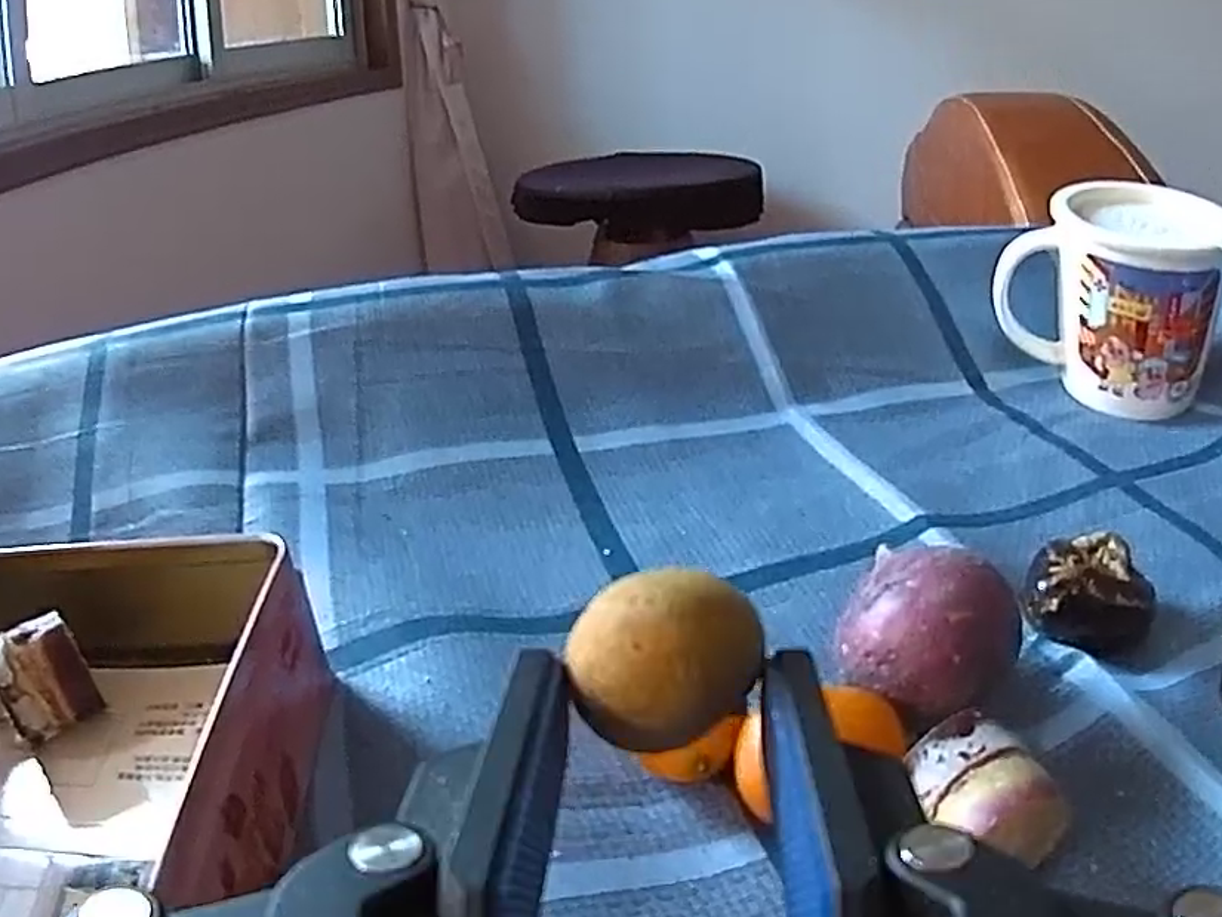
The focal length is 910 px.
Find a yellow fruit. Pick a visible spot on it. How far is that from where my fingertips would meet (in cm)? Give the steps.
Where the fingertips would meet: at (659, 683), depth ≈ 13.1 cm
Yellow fruit: at (667, 648), depth ≈ 11.1 cm
Ahead = object depth − fingertip depth = 11.1 − 13.1 = -2.0 cm
Right of the fingertips ≈ 0.1 cm
Down from the fingertips ≈ -1.0 cm
Straight-line distance = √(ahead² + right² + down²) = √((-2.0)² + 0.1² + (-1.0)²) = 2.2 cm
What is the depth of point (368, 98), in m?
2.067
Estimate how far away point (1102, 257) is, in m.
0.368
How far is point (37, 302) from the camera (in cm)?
115.1
